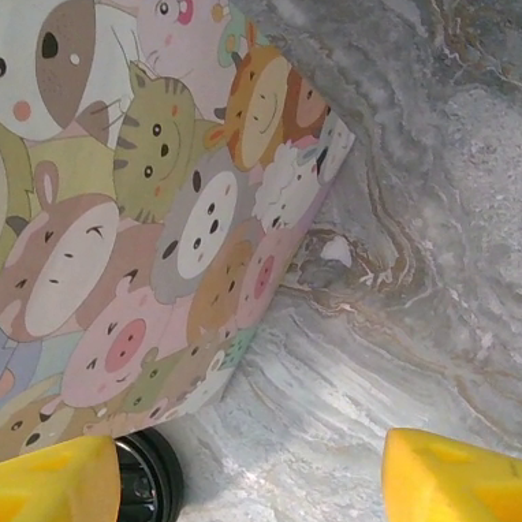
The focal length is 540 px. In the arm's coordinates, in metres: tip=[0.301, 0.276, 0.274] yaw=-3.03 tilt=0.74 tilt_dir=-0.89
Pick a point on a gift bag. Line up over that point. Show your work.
Gift bag: pixel (126, 166)
Going straight down, the gripper lands at: (437, 373)
Offset right in the image ≈ -0.068 m
Offset up in the image ≈ 0.078 m
Image right, in the arm's axes = (cos(yaw), sin(yaw)) = (cos(-3.03), sin(-3.03)) = (-0.994, -0.111)
Image up, in the arm's axes = (-sin(yaw), cos(yaw)) = (0.111, -0.994)
Move = offset right × image right + offset up × image up = -0.068 × (-0.994, -0.111) + 0.078 × (0.111, -0.994) = (0.076, -0.070) m
Goal = tip + move = (0.301, 0.276) + (0.076, -0.070) = (0.377, 0.206) m
Distance to move = √(0.076² + (-0.070)²) = 0.103 m
Lined up to begin with (within 0.02 m)? 0.103 ≥ 0.02, so no
